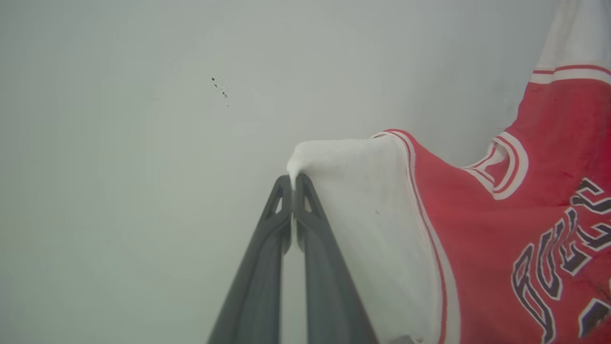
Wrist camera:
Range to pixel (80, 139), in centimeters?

33.6

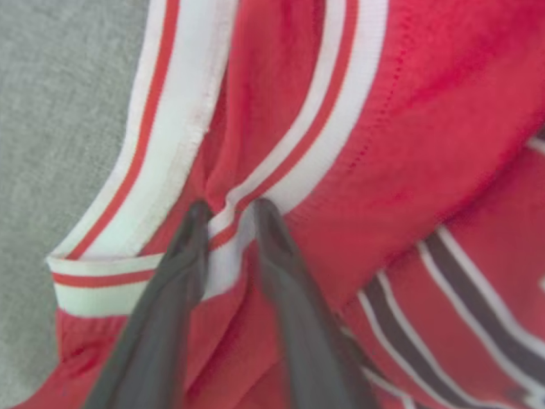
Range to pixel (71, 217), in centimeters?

9.4

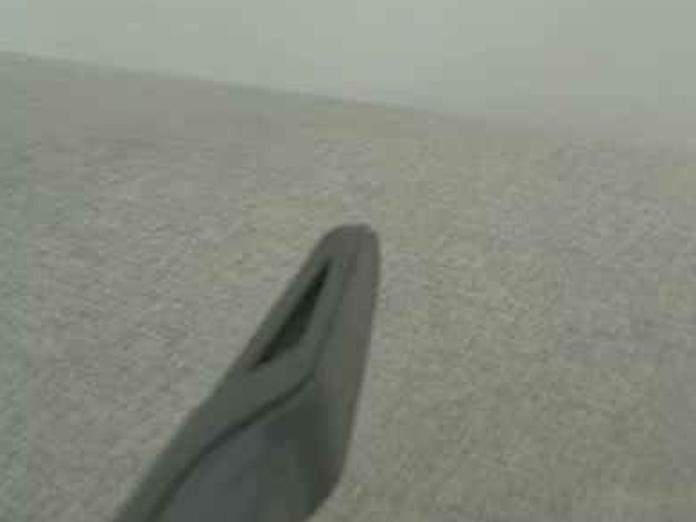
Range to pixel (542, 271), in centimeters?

22.0

